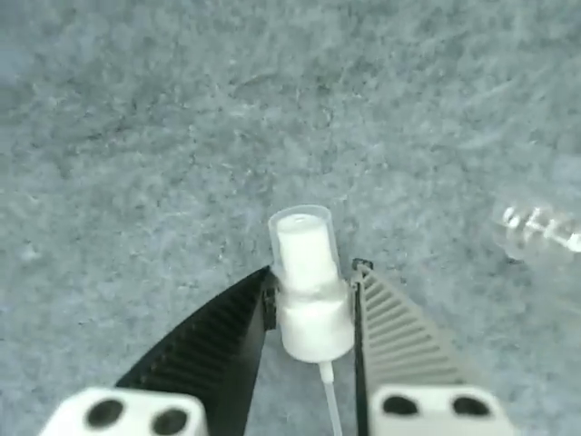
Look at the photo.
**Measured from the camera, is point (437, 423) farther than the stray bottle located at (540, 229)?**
no

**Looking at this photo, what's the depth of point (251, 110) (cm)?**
approx. 11.9 centimeters

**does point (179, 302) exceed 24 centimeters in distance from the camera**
no

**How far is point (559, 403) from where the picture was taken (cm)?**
approx. 14.8 centimeters

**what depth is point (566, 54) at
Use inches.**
approx. 4.1 inches

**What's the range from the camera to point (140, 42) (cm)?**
approx. 11.5 centimeters

